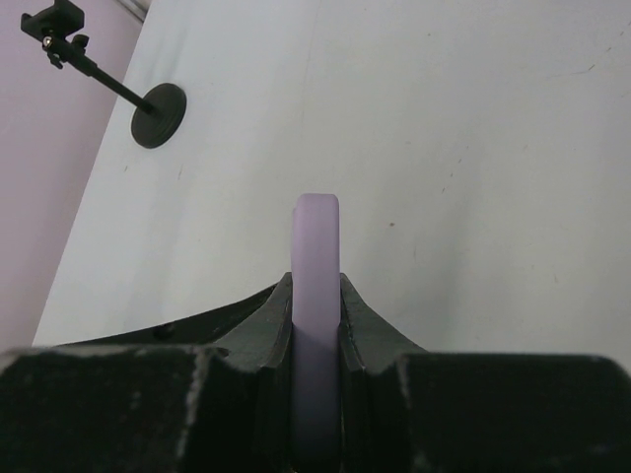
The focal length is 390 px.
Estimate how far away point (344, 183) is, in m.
0.408
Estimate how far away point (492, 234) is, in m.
0.322
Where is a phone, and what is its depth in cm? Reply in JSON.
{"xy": [316, 246], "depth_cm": 9.9}
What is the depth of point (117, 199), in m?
0.611
